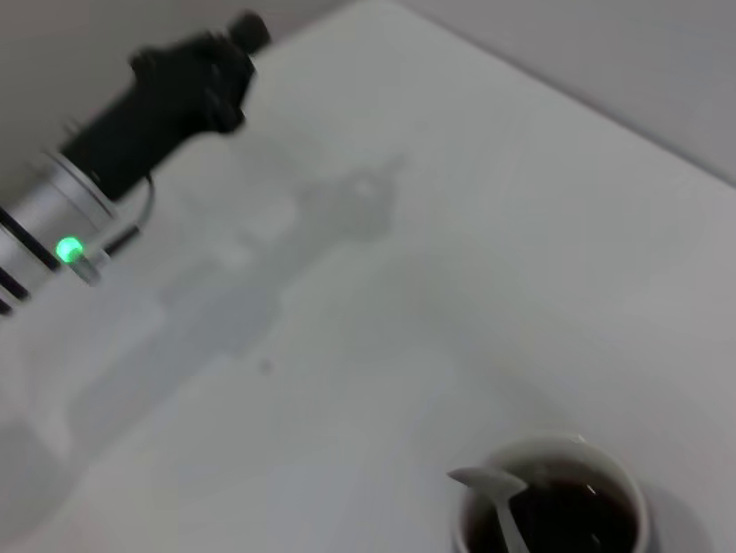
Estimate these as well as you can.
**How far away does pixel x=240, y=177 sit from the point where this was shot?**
665 mm

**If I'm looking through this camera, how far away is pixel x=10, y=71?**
1140 mm

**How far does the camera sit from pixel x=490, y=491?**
385 mm

